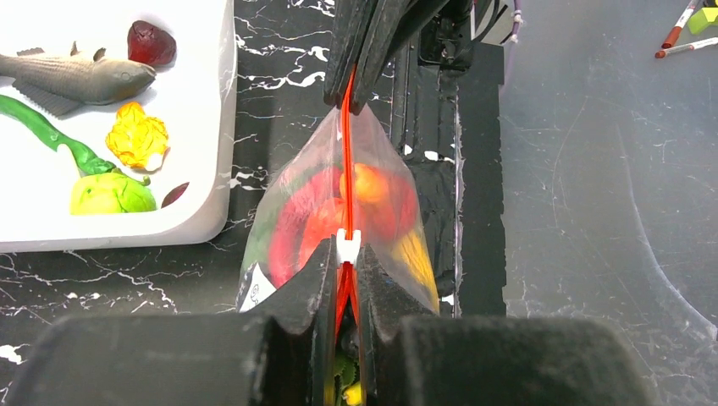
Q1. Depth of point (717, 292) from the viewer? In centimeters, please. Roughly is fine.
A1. approximately 41 cm

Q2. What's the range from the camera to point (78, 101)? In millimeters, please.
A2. approximately 401 mm

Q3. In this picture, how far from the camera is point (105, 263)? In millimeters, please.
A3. approximately 365 mm

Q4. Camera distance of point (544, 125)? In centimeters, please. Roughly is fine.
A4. approximately 46 cm

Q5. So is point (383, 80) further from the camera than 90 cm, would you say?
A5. no

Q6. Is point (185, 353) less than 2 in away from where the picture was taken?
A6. yes

